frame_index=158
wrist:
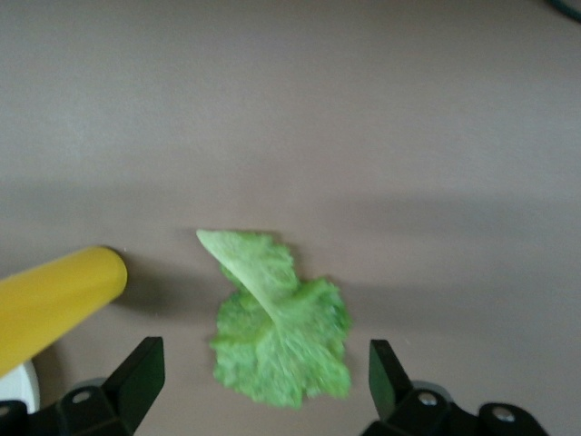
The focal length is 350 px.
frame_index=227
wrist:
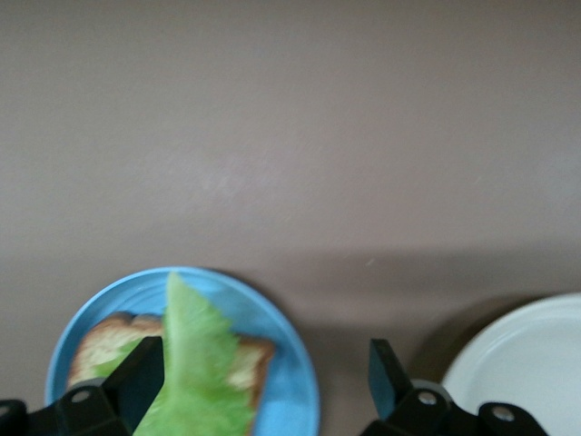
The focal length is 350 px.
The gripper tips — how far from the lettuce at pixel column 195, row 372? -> about 93 millimetres
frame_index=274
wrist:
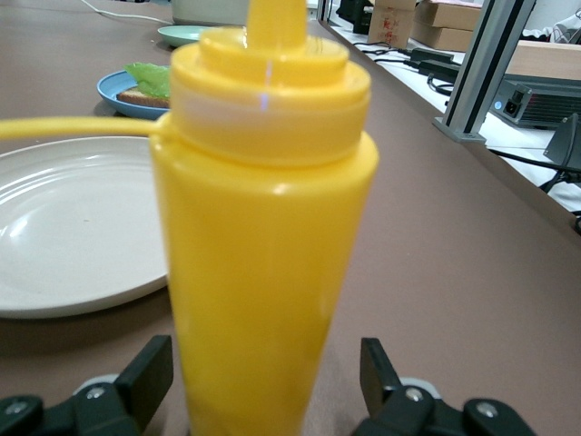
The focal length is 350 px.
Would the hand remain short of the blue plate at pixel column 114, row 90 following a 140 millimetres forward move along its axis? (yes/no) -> yes
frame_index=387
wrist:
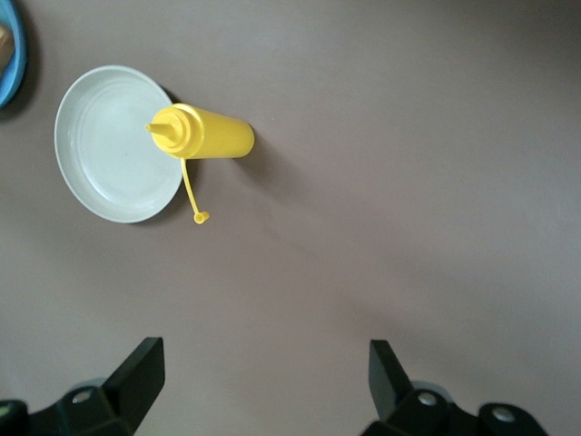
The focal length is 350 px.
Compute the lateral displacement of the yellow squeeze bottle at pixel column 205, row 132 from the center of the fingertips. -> left: 59 millimetres
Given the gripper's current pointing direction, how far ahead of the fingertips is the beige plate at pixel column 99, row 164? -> about 330 millimetres
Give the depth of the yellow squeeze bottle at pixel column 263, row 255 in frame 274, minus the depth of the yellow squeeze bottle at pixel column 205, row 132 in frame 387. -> -225 millimetres
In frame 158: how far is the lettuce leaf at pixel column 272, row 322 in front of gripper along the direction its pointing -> about 104 millimetres
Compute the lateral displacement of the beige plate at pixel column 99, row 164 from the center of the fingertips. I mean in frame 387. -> left: 251 millimetres
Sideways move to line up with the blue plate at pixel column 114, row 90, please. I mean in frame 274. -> left: 214 millimetres
